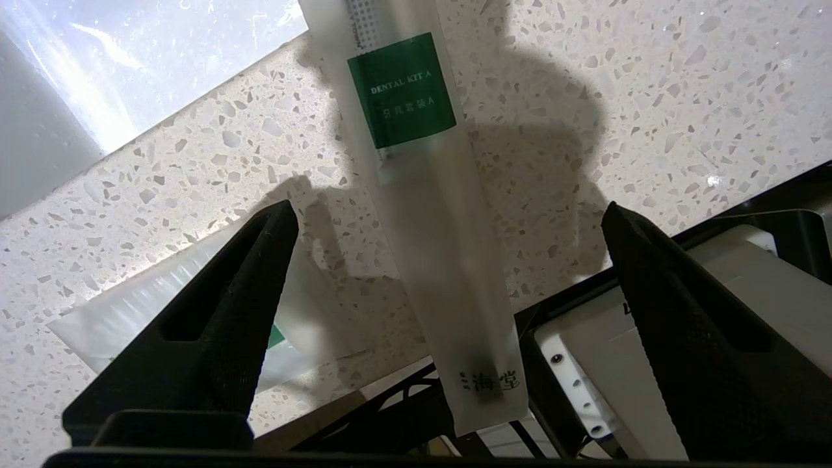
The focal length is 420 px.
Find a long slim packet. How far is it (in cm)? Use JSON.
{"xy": [425, 214], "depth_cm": 14.5}
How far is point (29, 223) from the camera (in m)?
0.147
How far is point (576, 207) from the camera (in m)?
0.156
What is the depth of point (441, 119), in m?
0.129
